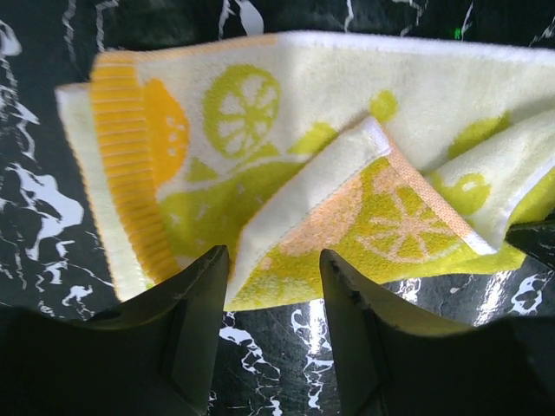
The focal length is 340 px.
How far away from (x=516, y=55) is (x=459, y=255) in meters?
0.096

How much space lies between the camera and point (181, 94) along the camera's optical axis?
0.142m

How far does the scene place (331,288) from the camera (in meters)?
0.124

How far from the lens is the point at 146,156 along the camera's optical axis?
0.152 metres

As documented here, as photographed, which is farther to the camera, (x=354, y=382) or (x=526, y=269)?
(x=526, y=269)

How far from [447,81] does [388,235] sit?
0.248ft

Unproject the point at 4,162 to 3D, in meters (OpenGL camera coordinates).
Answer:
(-0.129, 0.023, -0.158)

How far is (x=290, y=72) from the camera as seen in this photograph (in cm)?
14.0

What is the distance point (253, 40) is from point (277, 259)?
0.328 feet

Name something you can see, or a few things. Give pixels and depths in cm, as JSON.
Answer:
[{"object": "towel", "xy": [260, 130], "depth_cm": 15.3}]

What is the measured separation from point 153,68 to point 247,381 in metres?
0.236

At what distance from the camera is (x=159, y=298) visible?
0.086 metres

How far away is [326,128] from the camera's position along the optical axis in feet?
0.507

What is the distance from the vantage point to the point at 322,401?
0.296 meters

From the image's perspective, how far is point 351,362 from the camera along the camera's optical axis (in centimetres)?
9.2

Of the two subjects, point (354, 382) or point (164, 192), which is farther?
point (164, 192)

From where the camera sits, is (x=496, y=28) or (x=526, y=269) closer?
(x=496, y=28)

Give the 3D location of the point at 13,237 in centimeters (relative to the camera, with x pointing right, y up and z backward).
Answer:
(-14.2, -1.4, -17.9)
